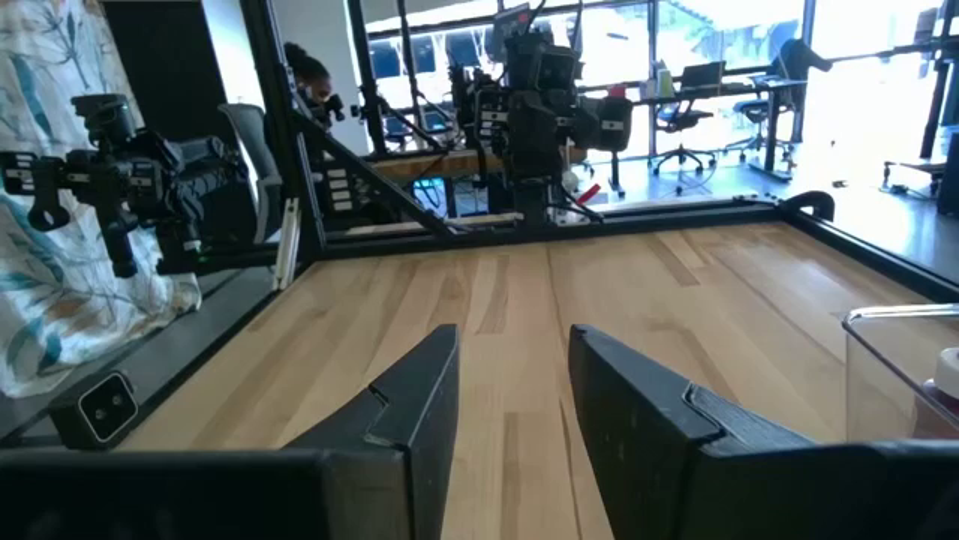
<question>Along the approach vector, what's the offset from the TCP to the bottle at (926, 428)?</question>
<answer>Approx. 0.093 m.</answer>
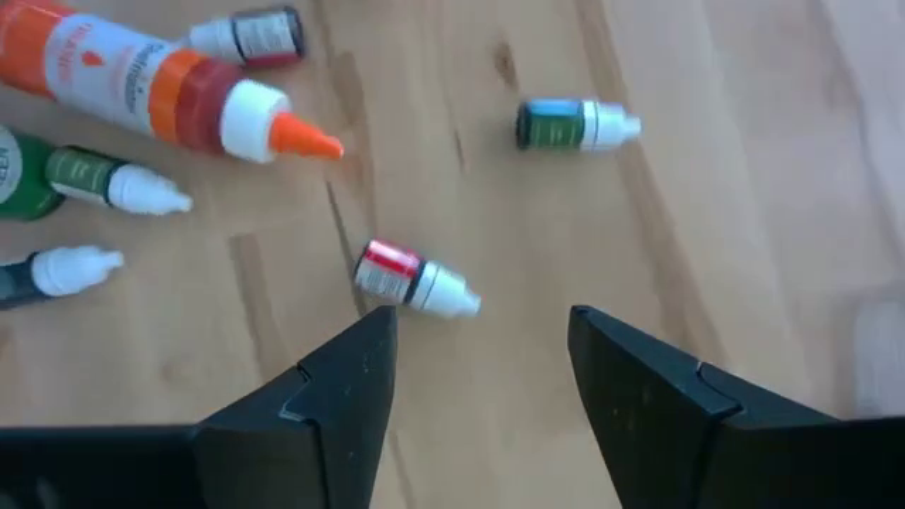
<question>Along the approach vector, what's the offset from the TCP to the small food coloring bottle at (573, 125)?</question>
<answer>Approx. 0.087 m.</answer>
